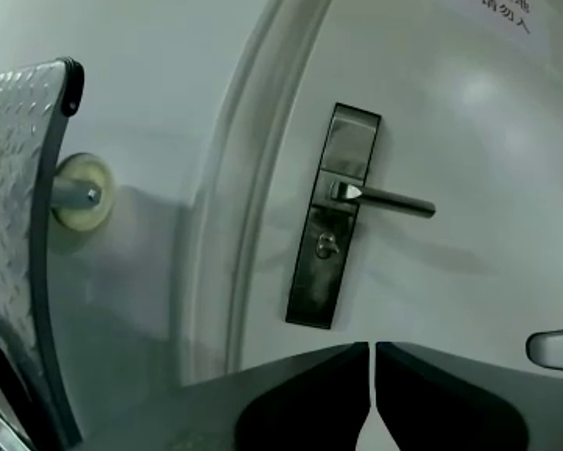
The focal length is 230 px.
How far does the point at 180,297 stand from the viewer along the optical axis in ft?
1.289

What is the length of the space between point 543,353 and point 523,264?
0.314 metres

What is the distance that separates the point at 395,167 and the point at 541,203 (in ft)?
1.004

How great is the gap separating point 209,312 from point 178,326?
0.247 ft

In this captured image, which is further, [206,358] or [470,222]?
[206,358]

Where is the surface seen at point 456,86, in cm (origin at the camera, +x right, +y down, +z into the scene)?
(26.2, -23.3, 27.4)

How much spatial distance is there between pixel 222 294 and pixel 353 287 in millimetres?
199

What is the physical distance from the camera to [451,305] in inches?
11.74

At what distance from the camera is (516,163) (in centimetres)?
26.0

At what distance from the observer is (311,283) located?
32.9 cm

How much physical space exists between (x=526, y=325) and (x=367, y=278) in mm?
355

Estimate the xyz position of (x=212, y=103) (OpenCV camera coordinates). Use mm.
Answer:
(-116, -187, 364)

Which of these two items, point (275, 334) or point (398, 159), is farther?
point (275, 334)

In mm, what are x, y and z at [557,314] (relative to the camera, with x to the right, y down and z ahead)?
(550, 199, 249)

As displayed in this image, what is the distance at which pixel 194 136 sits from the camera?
37.5cm

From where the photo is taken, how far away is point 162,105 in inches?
15.32

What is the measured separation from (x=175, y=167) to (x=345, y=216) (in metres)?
0.279

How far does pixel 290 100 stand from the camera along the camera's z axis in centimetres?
32.8

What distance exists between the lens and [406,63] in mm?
288

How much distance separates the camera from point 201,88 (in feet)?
1.213

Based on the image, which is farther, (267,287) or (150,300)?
(150,300)
